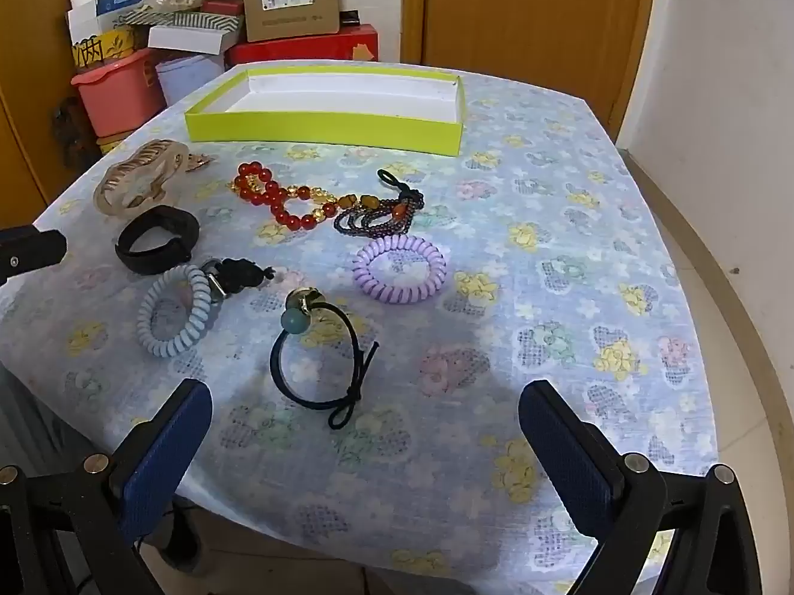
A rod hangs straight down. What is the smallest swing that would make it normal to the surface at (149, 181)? 83°
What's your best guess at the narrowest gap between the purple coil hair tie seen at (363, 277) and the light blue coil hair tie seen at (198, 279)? 80 millimeters
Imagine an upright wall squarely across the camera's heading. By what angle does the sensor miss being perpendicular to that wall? 39°
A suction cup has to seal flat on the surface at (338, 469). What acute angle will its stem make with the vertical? 0°
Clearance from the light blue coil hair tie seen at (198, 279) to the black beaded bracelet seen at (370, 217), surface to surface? 91 millimeters
